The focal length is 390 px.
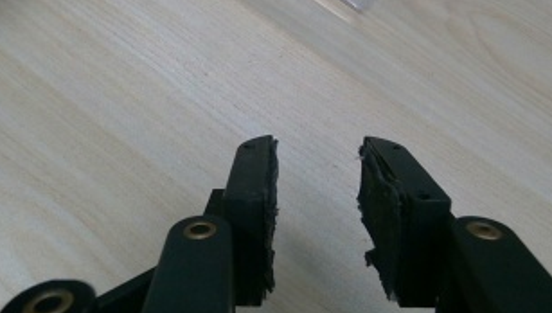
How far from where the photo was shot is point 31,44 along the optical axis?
0.155 meters

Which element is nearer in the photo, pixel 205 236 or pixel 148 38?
pixel 205 236

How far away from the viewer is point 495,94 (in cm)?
17.4

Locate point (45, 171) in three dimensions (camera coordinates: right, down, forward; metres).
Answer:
(-0.080, 0.005, 0.137)

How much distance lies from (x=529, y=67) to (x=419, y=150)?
78mm

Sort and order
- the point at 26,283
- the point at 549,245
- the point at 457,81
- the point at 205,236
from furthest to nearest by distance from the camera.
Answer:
1. the point at 457,81
2. the point at 549,245
3. the point at 26,283
4. the point at 205,236

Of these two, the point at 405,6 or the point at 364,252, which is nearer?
the point at 364,252

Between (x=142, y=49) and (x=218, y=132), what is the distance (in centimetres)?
4.9

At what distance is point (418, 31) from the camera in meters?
0.182

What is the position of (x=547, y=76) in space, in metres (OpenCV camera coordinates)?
(0.130, -0.038, 0.181)

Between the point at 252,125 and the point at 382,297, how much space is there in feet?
0.257

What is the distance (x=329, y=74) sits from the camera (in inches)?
6.56

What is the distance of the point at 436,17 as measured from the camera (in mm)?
187

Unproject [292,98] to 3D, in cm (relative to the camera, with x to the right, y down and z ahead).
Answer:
(0.7, -2.4, 16.0)

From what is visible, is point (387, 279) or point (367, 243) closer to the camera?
point (387, 279)

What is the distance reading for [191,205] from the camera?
0.456 ft

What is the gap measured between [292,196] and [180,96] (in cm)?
5.9

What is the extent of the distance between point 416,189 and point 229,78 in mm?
105

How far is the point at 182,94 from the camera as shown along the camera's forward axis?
154mm

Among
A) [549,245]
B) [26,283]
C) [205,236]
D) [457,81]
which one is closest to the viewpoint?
[205,236]

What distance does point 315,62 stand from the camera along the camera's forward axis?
0.168 meters

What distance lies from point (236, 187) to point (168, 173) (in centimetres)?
7.1

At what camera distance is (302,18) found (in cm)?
17.6
